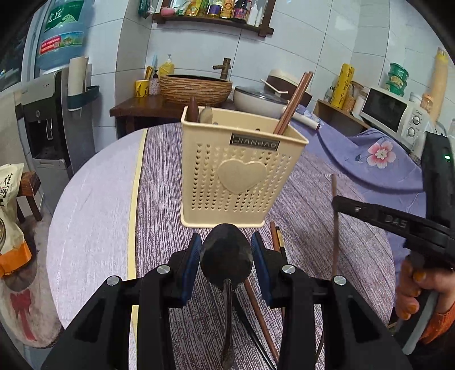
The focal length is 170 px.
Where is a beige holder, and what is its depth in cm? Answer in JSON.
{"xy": [241, 171], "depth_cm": 19.3}
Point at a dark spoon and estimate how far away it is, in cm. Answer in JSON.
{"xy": [226, 255], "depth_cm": 10.5}
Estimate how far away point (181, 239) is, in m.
0.23
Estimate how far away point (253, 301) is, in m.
0.18
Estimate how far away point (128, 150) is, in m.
0.36
